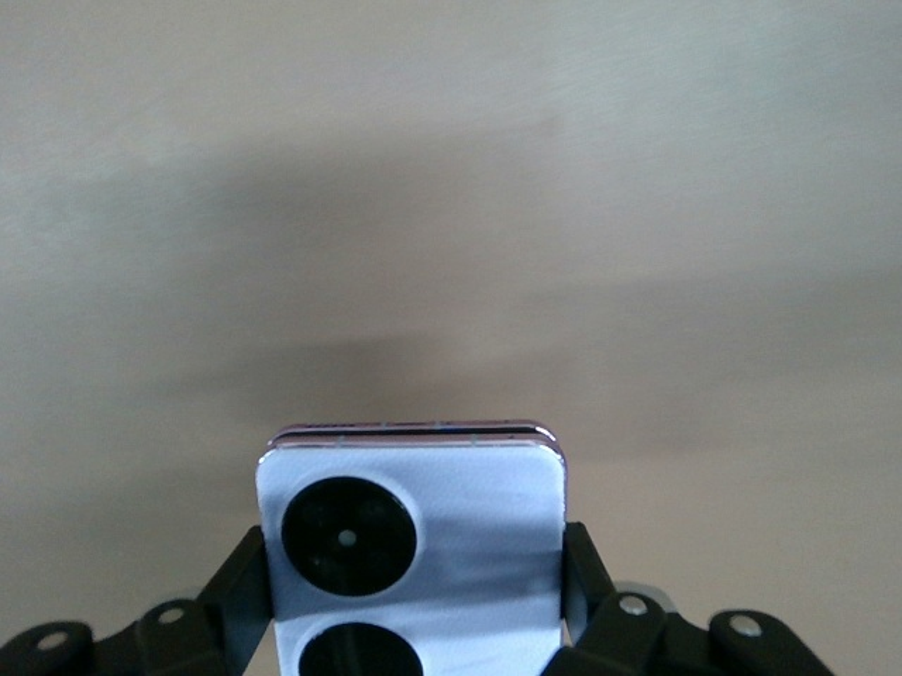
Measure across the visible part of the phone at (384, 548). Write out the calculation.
Physical span ≈ 7.2 cm
Edge pixels: (267, 548), (561, 548)
Span in pixels = 561 - 267 = 294 px
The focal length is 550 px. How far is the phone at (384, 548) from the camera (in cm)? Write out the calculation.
Depth = focal length × physical span / span in pixels = 550 × 7.2 / 294 = 13.5 cm
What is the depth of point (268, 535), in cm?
13.4
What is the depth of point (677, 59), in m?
0.209
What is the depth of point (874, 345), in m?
0.247
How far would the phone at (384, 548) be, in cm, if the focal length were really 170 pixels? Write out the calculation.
Depth = focal length × physical span / span in pixels = 170 × 7.2 / 294 = 4.2 cm
